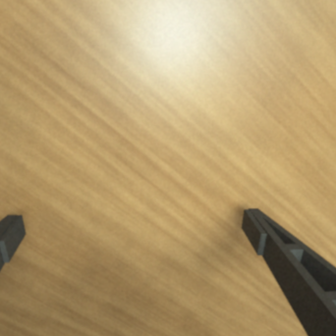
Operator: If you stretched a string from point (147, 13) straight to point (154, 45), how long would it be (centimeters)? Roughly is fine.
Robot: roughly 1 cm
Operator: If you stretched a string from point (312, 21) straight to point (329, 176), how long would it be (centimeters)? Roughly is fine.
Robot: roughly 7 cm
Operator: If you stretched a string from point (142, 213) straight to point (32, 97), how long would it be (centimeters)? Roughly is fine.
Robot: roughly 7 cm
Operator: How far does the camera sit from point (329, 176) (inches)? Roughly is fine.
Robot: I'd estimate 5 in.
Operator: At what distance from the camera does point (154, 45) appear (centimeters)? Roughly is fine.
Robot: Looks like 10 cm.
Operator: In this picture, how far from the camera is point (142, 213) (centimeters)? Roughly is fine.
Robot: The camera is 13 cm from point (142, 213).
